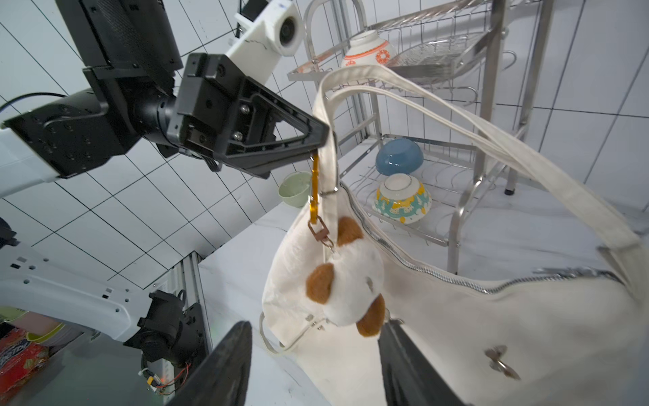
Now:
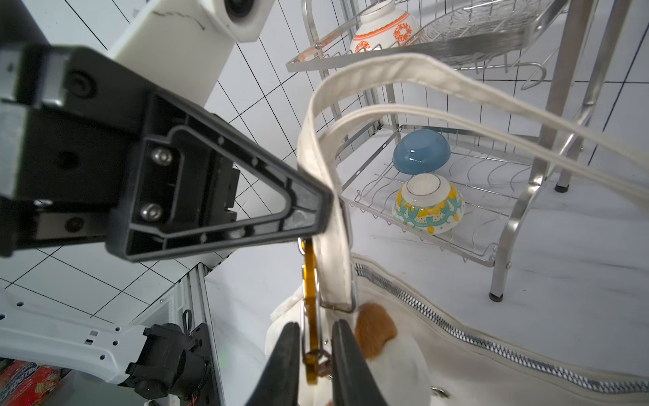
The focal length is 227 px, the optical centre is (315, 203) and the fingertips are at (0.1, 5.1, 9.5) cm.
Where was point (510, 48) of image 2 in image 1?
[449, 75]
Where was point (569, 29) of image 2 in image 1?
[487, 64]
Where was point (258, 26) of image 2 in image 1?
[295, 47]
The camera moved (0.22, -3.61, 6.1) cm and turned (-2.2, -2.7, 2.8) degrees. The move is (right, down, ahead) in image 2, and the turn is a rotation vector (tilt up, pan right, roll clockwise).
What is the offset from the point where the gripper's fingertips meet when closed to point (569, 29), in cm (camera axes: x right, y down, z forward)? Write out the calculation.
Same point in image 1: (487, 64)
Lens distortion: small
Without the rotation = (487, 64) rotated by (2.2, 2.7, -2.8) degrees = (502, 37)
Parallax in x = 502 - 569 = -67 px
Pixels from centre = 502 - 315 = 187 px
Depth = (focal length · move right - pixels from centre · move ahead) / parallax = (227 · 0.22 - 187 · 6.1) / (-67) = (49.94 - 1140.7) / (-67) = -1090.76 / (-67) = 16.3 cm
Right of the camera ≈ 18.3 cm
Down from the camera ≈ -11.6 cm
From the fingertips = (right, down, depth) - fingertips = (18.3, -11.6, 16.3) - (0.1, 5.1, 9.5) = (18.2, -16.7, 6.8) cm
Between the fingers? no
